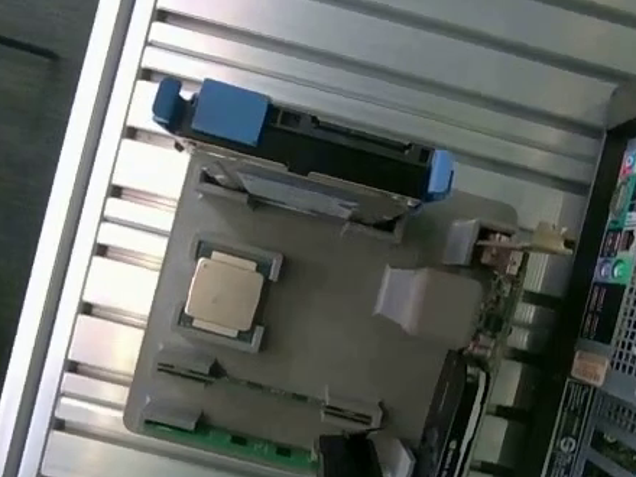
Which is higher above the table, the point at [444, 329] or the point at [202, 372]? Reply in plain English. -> The point at [444, 329] is higher.
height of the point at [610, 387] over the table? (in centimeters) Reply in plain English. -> Its height is 6 cm.
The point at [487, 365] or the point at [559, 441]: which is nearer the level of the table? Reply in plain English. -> It's the point at [559, 441].
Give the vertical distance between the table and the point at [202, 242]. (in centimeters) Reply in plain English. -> It's 2 cm up.
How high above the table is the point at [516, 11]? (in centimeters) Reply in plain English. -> It's 0 cm up.
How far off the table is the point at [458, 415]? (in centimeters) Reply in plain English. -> It's 8 cm up.
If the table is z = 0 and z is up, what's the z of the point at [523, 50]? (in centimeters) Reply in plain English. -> It's 0 cm up.
